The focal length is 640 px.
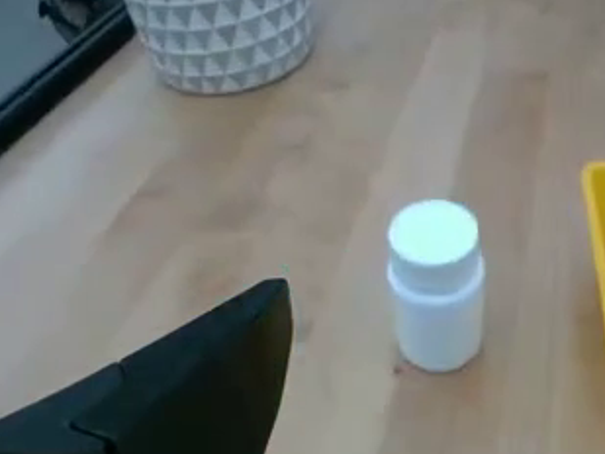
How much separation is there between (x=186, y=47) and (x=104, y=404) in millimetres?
393

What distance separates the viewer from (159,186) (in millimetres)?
400

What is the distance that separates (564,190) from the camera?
1.088 ft

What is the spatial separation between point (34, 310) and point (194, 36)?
0.628 ft

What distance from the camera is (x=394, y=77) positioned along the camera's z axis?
17.37 inches

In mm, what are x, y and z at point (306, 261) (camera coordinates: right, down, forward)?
(4, 17, 334)

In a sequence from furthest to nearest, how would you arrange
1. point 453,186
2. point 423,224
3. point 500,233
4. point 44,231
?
point 44,231
point 453,186
point 500,233
point 423,224

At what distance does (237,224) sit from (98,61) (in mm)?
227

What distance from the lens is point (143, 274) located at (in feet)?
1.15

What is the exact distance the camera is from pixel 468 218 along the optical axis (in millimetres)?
239

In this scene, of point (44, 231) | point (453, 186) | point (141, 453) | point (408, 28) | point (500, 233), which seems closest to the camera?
point (141, 453)

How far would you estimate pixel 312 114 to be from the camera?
0.43m

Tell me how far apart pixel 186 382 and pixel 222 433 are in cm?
1.2

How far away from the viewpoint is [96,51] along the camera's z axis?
514mm

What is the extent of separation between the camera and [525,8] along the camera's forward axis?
48.0 centimetres

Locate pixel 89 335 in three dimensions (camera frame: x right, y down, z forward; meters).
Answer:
(-0.097, 0.050, 0.330)

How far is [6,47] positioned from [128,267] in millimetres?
2576

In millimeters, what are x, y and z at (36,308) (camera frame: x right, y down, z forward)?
(-128, 39, 349)

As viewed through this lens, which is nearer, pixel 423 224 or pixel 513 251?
pixel 423 224

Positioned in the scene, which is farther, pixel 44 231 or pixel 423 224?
pixel 44 231

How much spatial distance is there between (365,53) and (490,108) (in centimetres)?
11.7

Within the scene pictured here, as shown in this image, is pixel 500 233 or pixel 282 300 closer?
pixel 282 300

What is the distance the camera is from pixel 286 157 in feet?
1.31
